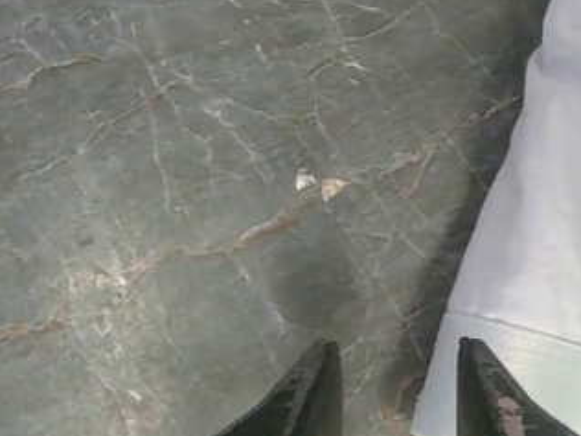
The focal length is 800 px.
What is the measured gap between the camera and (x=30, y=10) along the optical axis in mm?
201

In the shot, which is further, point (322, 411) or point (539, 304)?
point (539, 304)

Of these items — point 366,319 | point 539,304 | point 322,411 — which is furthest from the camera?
point 366,319

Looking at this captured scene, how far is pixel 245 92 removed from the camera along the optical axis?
0.662 ft

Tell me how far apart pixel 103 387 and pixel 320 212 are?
0.07 metres

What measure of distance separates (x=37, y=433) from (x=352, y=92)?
11.5 cm

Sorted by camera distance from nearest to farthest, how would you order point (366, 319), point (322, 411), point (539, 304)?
point (322, 411) < point (539, 304) < point (366, 319)

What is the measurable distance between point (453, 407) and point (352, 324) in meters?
0.03

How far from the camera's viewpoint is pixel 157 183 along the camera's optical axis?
202 millimetres

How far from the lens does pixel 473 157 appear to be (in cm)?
20.3

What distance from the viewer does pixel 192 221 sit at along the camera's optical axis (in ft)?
0.66

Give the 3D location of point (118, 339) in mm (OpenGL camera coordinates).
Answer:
(-42, -30, -203)

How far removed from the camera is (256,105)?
20.2 centimetres

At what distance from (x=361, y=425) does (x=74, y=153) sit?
98mm

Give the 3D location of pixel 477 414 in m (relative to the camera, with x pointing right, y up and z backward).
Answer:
(0.026, -0.027, -0.105)

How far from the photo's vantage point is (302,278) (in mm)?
203

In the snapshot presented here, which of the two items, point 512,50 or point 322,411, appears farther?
point 512,50

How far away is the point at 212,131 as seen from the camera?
0.662 ft

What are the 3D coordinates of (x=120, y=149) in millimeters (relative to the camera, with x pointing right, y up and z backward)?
(-40, 16, -202)

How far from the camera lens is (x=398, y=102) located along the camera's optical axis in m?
0.20

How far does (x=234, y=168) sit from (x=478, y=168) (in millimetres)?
62

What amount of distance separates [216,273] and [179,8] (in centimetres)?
6.5

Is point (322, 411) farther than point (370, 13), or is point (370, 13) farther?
point (370, 13)
